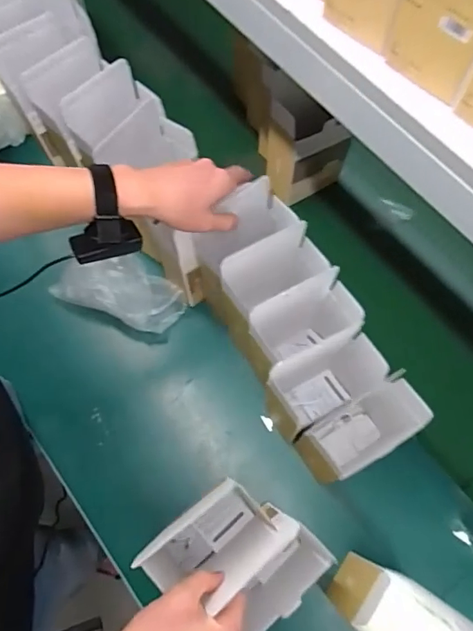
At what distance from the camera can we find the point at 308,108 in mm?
697

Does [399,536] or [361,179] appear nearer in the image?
[399,536]

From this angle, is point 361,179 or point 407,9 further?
point 361,179

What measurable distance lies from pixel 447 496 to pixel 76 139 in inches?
28.11

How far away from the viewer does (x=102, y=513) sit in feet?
2.264

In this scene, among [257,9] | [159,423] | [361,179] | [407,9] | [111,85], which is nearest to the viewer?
[407,9]

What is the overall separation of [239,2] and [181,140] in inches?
10.65

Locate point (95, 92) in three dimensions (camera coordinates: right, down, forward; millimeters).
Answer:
(-191, -301, 650)

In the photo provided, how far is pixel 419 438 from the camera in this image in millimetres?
715

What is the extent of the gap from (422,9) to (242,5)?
7.37 inches

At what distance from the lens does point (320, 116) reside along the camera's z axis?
698mm

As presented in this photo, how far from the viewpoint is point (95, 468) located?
709 millimetres

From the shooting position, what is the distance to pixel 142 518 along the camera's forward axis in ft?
2.241

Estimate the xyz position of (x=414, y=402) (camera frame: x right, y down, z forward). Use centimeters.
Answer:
(20.1, 9.9, 54.2)

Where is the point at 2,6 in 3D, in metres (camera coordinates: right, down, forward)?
(-0.358, -0.473, 0.735)

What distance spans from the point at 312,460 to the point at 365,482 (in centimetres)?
14.8

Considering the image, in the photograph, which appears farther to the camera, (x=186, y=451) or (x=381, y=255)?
(x=381, y=255)

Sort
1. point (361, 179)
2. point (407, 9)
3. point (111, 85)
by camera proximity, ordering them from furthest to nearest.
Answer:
point (361, 179) → point (111, 85) → point (407, 9)

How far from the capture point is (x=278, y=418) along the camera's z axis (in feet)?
2.365

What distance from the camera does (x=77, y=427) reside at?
0.716 meters

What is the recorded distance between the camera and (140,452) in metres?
0.718

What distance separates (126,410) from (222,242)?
0.324 metres

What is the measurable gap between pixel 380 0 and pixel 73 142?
0.475 meters
